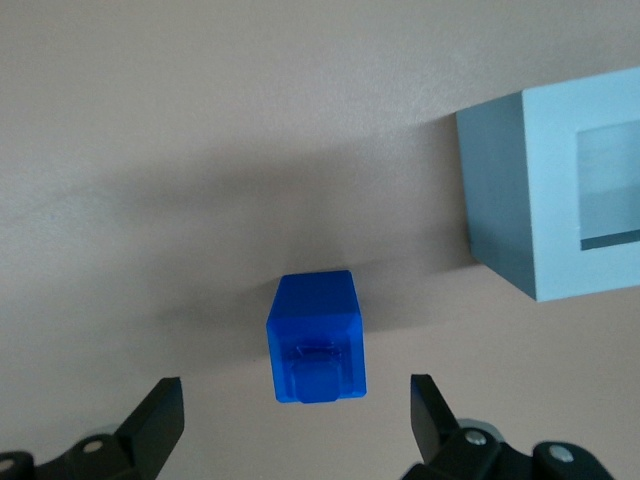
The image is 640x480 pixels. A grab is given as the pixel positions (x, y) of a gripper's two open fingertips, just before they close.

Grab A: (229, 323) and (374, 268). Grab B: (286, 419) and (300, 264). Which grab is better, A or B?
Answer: B

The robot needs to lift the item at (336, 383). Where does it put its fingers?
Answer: [[252, 349], [383, 338]]

